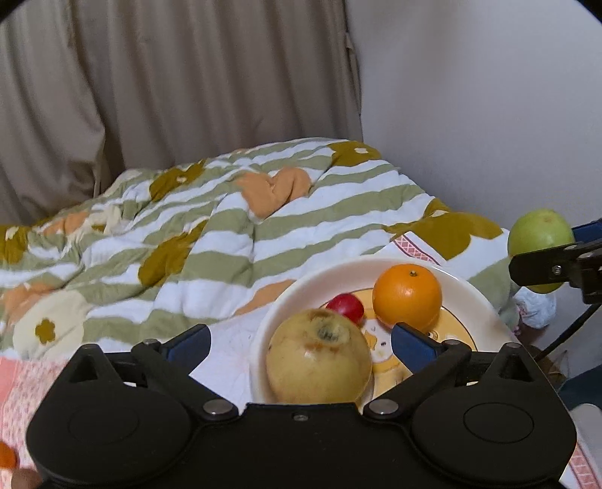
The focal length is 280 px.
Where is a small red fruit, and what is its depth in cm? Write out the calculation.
Location: (347, 306)
Endpoints: (333, 298), (364, 315)
Size in pixels = sqrt((364 - 333)**2 + (315 - 298)**2) = 35 px
True size ~ 3.0 cm
Distance = focal length * true size / size in pixels = 280 * 3.0 / 35 = 24.0 cm
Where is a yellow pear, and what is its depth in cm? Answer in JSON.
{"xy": [318, 357], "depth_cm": 15.4}
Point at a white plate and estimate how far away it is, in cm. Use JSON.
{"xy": [294, 297], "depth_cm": 23.2}
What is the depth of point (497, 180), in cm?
60.4
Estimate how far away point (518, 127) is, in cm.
46.9
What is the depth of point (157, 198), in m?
0.862
